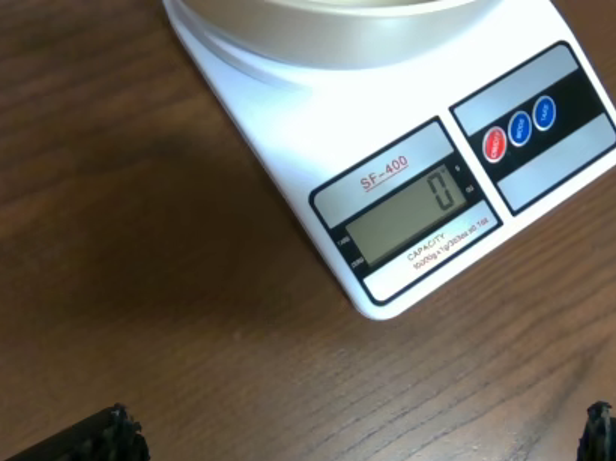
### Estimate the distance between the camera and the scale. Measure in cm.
20.7cm

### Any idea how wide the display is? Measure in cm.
1.9cm

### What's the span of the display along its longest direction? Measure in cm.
5.0cm

